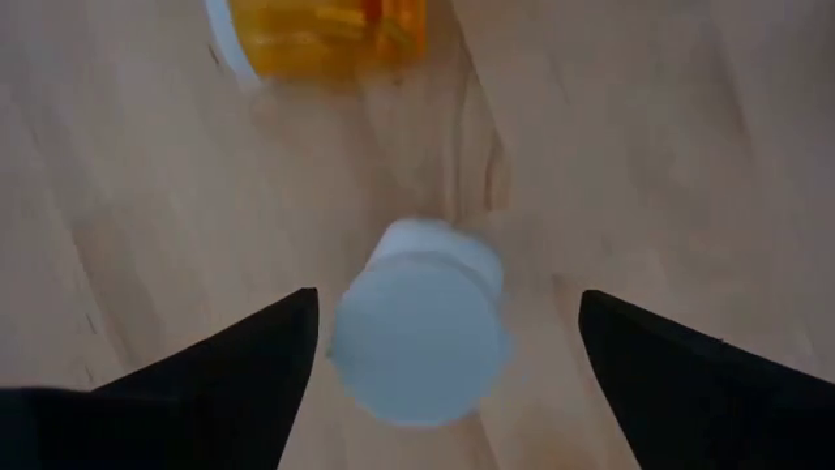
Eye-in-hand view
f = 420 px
- distance from fingertips to the white cap: 19 millimetres.
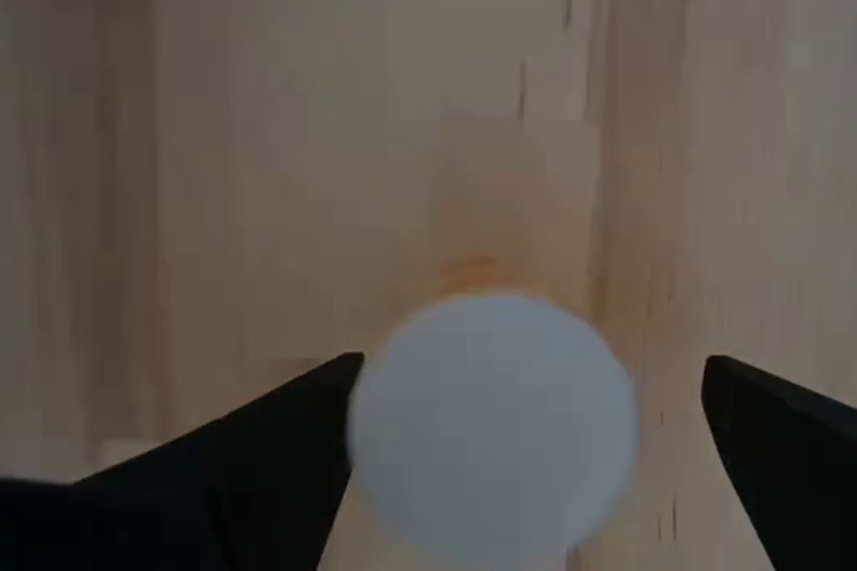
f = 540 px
- distance from fingertips to the white-capped orange bottle seen at (494, 427): 34 millimetres.
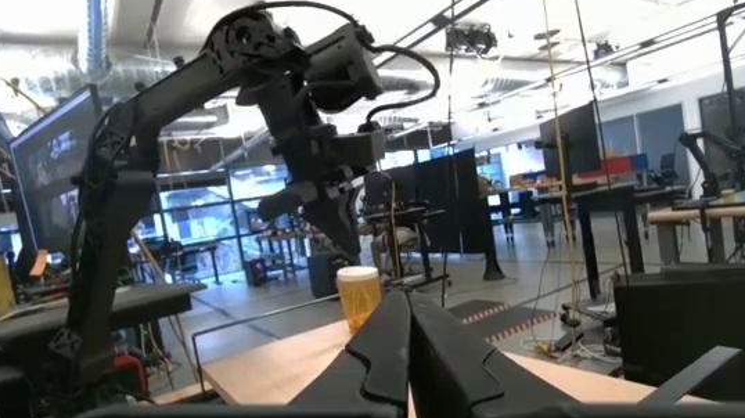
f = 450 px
- distance from fingertips to the orange bottle seen at (359, 298): 379 millimetres.
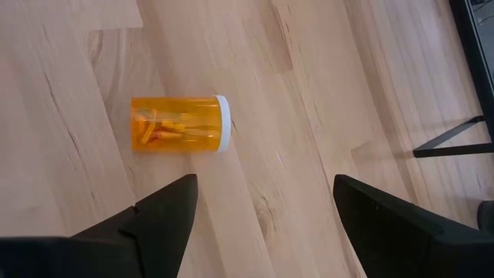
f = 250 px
- distance from fingertips to the orange bottle: 99 millimetres.
